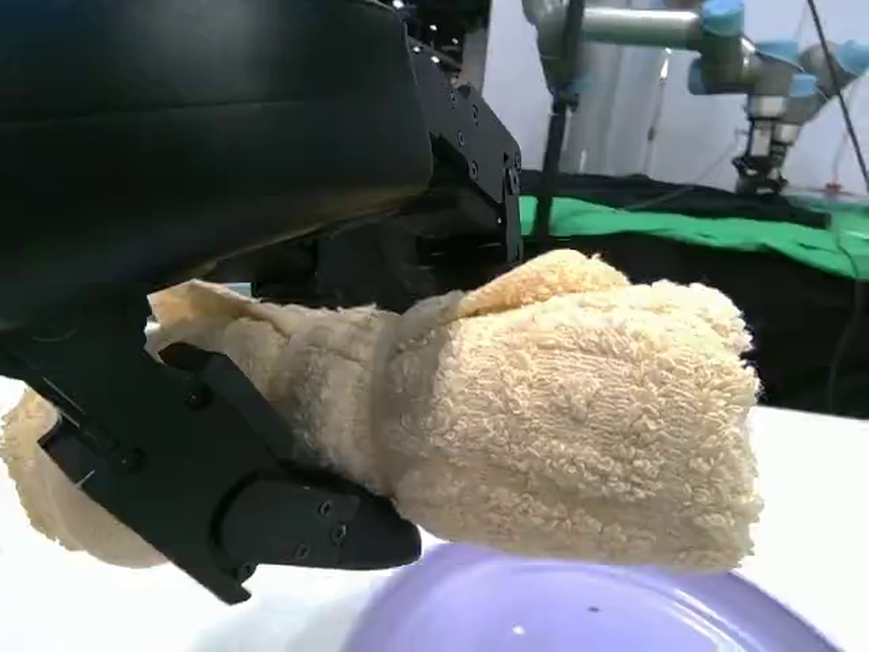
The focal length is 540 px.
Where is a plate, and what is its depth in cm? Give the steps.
Pixel: (598, 620)
Endpoints: (371, 597), (774, 597)
Apparent span = 774 − 371 = 403 px
Physical span ≈ 17.5 cm
Depth = focal length × physical span / apparent span = 540 × 17.5 / 403 = 23.4 cm
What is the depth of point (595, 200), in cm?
93.6
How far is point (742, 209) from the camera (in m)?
0.956
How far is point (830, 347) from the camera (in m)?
0.667
